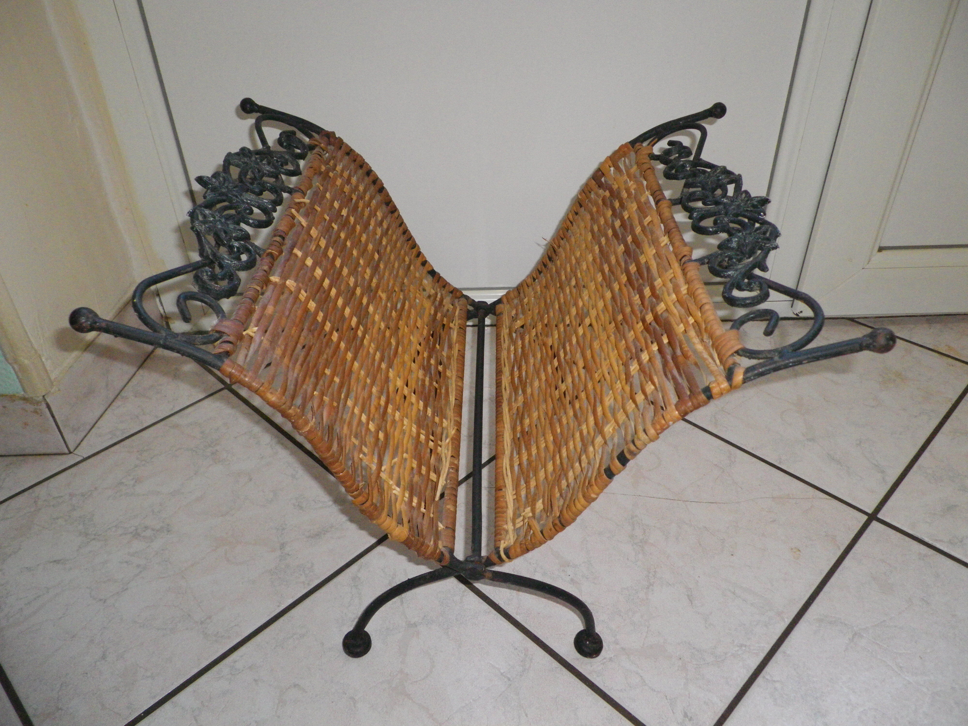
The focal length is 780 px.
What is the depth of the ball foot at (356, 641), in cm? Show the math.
Edges: (342, 643), (371, 643)
Physical size ≈ 2.5 cm
Apparent size = 371 - 342 = 29 px
Distance = focal length · physical size / apparent size = 780 · 2.5 / 29 = 67.2 cm
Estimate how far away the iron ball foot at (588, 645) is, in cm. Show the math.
Edges: (573, 643), (603, 643)
Physical size ≈ 2.5 cm
Apparent size = 603 - 573 = 30 px
Distance = focal length · physical size / apparent size = 780 · 2.5 / 30 = 65.0 cm
